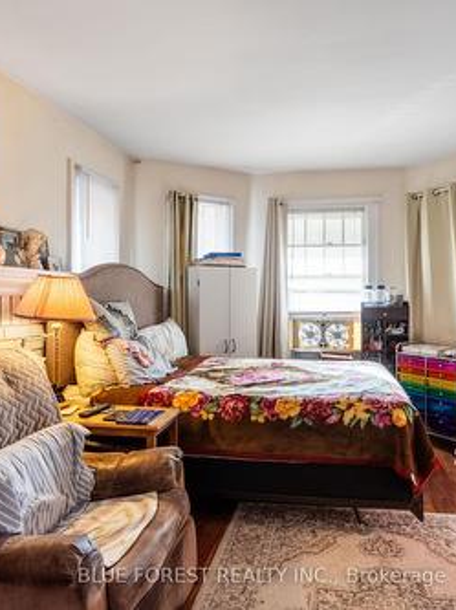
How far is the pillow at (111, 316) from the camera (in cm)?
322.5
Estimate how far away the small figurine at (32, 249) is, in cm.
272.3
